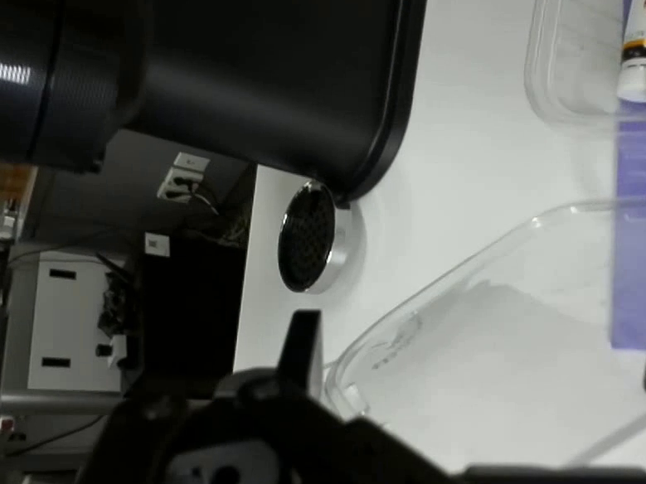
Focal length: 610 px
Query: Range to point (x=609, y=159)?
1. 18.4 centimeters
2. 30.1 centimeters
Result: 2
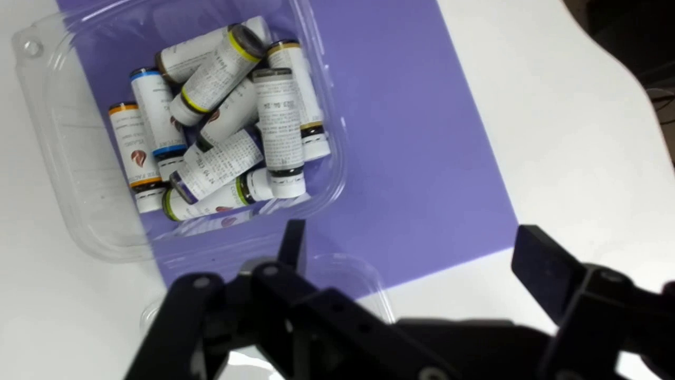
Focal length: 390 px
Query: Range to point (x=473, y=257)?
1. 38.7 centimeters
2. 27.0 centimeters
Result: 2
